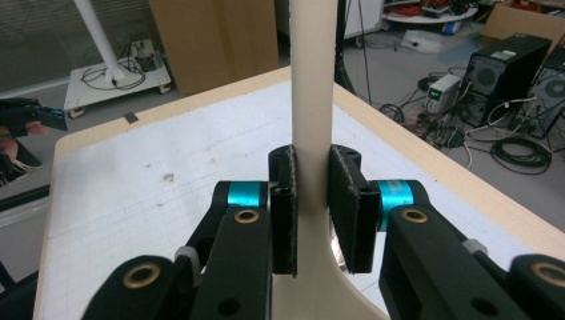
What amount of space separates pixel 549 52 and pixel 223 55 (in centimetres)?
180.5

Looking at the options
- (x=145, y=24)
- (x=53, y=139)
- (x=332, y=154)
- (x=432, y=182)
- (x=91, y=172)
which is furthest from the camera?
(x=145, y=24)

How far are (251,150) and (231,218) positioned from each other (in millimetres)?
426

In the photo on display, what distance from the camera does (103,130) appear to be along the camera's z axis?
0.59 meters

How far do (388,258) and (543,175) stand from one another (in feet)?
5.20

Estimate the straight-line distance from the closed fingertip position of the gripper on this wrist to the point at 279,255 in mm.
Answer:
38

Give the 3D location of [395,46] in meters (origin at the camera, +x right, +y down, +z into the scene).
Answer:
(0.922, -0.932, 2.342)

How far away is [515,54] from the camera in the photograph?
1286 mm

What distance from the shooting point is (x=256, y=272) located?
5.2 cm

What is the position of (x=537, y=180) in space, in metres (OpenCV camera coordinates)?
(1.073, 0.085, 1.203)

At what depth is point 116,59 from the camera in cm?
206.4

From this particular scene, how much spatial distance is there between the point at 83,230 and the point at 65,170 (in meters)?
0.16

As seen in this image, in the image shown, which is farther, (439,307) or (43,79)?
(43,79)

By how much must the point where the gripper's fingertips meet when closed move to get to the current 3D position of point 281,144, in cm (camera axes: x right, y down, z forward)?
(-0.9, -3.5, 38.2)

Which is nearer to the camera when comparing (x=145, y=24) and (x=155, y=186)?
(x=155, y=186)

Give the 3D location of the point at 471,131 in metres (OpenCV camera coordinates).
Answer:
(0.963, -0.148, 1.462)

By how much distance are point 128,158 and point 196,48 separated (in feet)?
5.38

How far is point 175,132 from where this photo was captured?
0.55 meters

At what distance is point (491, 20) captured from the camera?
200.5 centimetres

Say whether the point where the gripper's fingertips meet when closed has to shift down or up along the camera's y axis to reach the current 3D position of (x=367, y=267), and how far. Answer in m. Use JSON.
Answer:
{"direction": "down", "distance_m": 0.022}

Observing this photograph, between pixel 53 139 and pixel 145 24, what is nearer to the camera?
pixel 53 139

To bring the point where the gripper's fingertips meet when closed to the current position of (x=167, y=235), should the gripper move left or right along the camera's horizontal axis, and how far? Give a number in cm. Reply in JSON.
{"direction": "left", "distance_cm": 15.8}

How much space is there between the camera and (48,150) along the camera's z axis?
1641mm

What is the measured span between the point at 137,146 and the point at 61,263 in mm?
231

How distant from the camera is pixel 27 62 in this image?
2.13 metres

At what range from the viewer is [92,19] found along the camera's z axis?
6.005ft

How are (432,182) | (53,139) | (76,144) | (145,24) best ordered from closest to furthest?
(432,182), (76,144), (53,139), (145,24)
